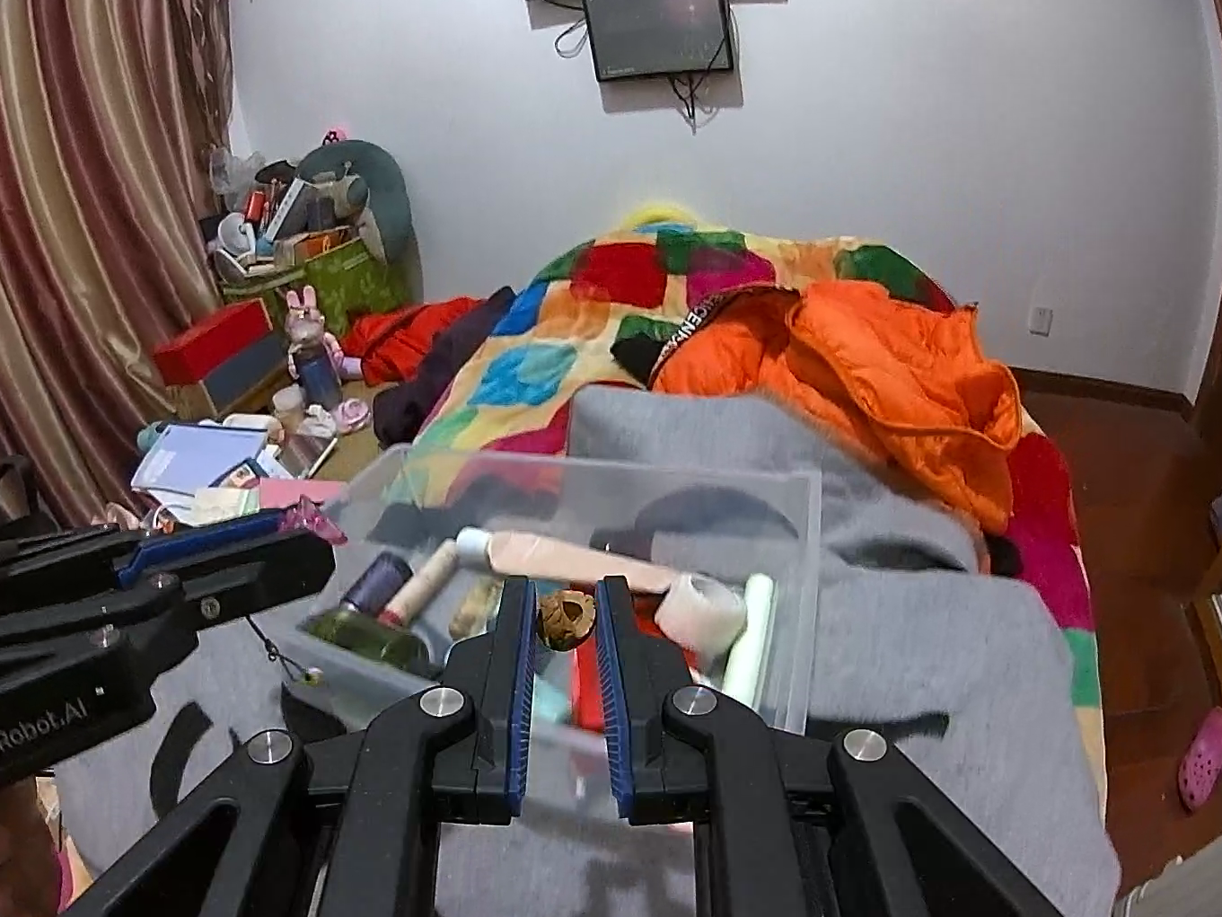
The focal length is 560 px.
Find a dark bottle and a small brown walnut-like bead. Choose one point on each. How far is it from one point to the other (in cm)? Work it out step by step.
Dark bottle: at (369, 578), depth ≈ 30.6 cm
Small brown walnut-like bead: at (564, 620), depth ≈ 12.1 cm
Offset across the image ≈ 11.6 cm
Depth offset = 30.6 - 12.1 = 18.5 cm
Straight-line distance = sqrt(offset across the image^2 + depth offset^2) = sqrt(11.6^2 + 18.5^2) = 21.8 cm
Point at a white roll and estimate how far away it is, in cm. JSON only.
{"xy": [703, 612], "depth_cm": 23.6}
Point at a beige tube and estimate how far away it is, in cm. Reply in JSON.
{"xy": [567, 552], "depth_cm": 30.6}
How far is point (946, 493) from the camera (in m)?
0.364
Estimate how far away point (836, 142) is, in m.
1.267
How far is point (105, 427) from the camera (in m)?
1.433
